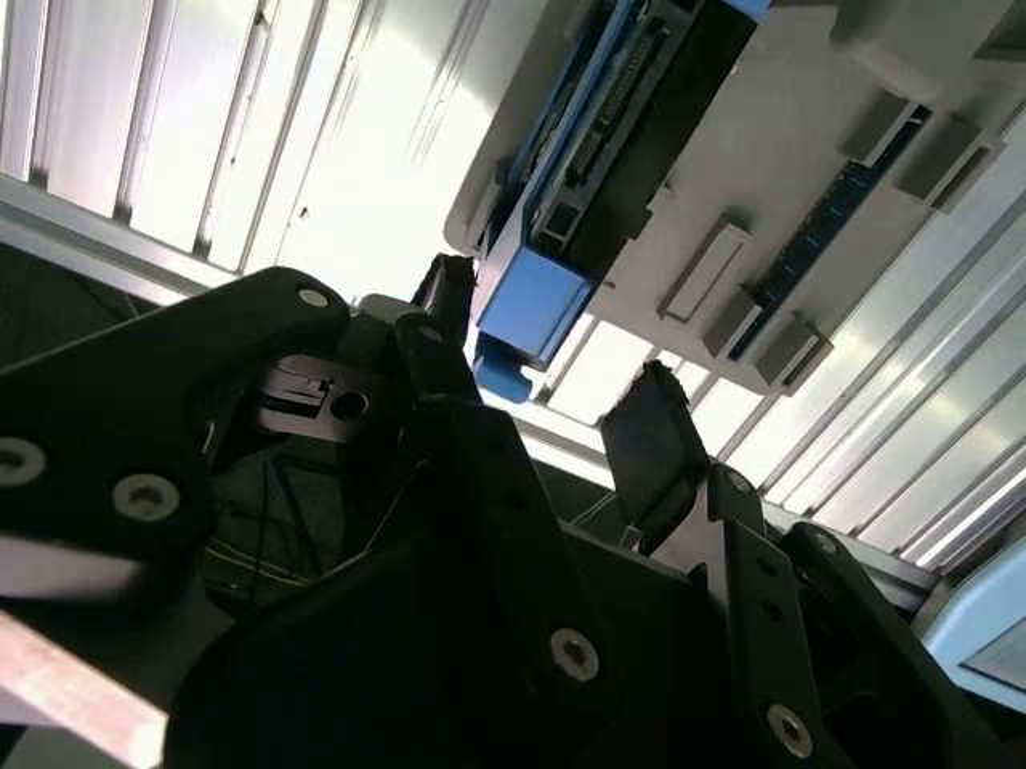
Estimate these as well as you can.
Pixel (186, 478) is 26.4 centimeters above the table.
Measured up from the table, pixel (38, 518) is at 27.3 centimeters.
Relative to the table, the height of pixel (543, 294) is 15.9 centimeters.
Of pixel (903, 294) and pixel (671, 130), pixel (903, 294) is lower.
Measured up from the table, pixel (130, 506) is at 26.9 centimeters.
